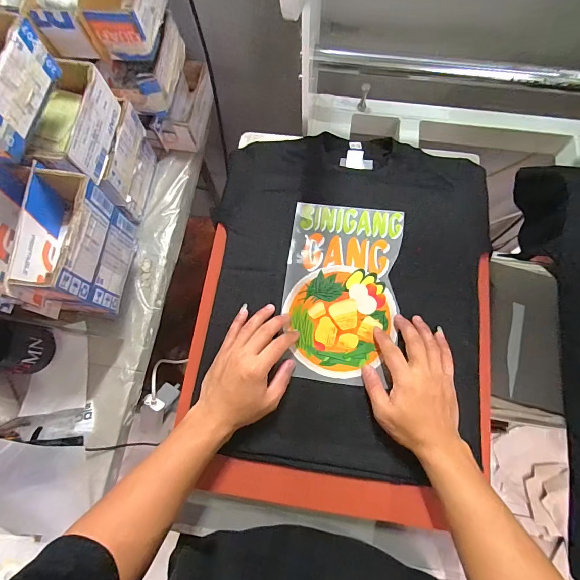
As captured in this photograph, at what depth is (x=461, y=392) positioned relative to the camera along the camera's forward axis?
1.467 ft

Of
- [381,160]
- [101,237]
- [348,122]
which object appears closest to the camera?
[101,237]

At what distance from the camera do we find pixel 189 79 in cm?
74.0

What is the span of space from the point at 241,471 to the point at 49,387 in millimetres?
377

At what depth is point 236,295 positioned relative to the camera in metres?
0.491

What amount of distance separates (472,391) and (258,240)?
35.4cm

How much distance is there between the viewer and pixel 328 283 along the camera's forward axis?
49.7cm

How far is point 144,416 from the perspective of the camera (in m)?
0.713

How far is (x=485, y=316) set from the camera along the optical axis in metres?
0.475

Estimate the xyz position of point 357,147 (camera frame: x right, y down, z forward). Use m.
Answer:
(0.111, -0.233, 0.571)

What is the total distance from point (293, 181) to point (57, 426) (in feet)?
1.826

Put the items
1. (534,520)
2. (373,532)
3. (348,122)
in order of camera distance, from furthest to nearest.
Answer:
(534,520) > (348,122) > (373,532)

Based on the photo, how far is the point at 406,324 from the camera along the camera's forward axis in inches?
18.04

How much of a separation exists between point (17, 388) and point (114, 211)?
13.50 inches

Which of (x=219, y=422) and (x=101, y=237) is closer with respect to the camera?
(x=219, y=422)

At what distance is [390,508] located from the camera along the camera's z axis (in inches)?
16.65

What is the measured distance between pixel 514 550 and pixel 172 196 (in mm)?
715

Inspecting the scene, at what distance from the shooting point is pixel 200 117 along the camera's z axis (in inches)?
27.42

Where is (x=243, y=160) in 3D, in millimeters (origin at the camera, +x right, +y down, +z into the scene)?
(-74, -207, 560)

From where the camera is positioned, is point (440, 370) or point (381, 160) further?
point (381, 160)

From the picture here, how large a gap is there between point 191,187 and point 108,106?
212mm

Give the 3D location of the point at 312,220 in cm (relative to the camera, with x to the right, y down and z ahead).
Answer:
(3.5, -10.6, 52.6)

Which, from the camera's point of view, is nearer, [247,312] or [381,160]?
[247,312]
